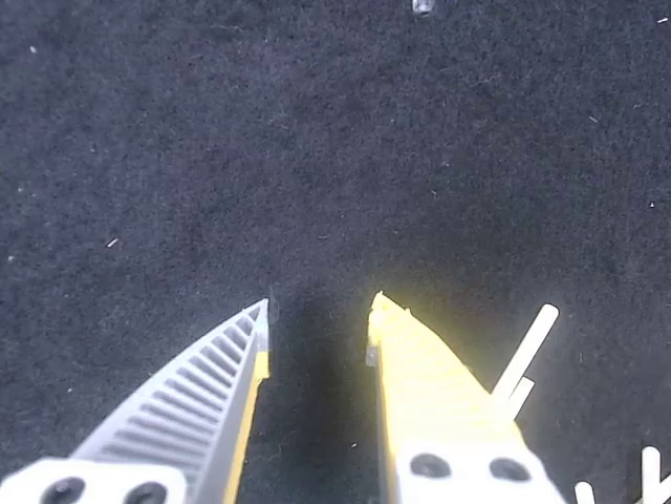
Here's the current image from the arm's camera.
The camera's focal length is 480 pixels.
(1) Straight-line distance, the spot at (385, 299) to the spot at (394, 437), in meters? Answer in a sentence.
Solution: The spot at (385, 299) and the spot at (394, 437) are 0.057 m apart.
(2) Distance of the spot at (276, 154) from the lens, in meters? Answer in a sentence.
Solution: Looking through the camera, the spot at (276, 154) is about 0.141 m away.
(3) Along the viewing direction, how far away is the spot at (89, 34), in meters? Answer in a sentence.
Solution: Seen from the camera, the spot at (89, 34) lies at a depth of 0.128 m.
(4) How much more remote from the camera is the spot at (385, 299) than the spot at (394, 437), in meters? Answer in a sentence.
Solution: The front-to-back separation from the spot at (394, 437) back to the spot at (385, 299) is 0.054 m.
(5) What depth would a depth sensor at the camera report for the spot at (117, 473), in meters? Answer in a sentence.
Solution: Measured from the camera, the spot at (117, 473) is 0.072 m away.
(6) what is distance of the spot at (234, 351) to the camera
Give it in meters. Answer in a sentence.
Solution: The range from the camera to the spot at (234, 351) is 0.111 m.
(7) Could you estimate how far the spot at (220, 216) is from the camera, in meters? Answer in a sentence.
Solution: The camera sees the spot at (220, 216) at a depth of 0.139 m.
